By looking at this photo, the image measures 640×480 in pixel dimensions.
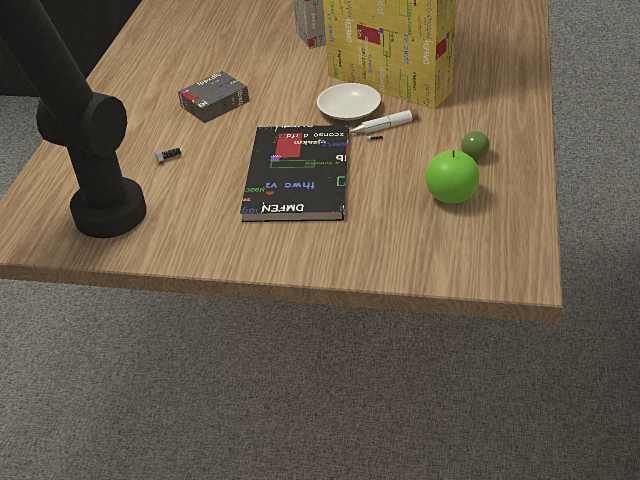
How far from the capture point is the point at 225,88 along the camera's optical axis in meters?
1.32

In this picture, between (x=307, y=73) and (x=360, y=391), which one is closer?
(x=307, y=73)

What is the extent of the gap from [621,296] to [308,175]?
107.5 centimetres

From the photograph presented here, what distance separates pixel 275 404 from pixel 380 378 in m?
0.23

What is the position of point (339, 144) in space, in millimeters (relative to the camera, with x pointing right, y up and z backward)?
(28, 136, -1214)

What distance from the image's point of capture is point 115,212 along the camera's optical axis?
1.10 m

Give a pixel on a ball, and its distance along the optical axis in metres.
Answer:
(475,144), 1.163 metres

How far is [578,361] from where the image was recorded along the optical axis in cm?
181.4

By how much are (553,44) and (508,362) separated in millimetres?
1387

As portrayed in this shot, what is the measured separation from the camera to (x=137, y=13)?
5.256 feet

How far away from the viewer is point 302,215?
43.83 inches

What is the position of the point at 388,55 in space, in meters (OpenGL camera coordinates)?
(0.103, 0.279, -1.284)

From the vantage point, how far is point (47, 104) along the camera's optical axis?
3.250ft

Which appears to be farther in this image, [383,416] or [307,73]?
[383,416]

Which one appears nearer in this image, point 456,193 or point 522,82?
point 456,193

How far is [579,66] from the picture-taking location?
8.841ft

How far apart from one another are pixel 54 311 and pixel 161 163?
94.2 centimetres

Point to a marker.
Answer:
(386, 121)

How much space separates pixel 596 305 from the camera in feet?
6.33
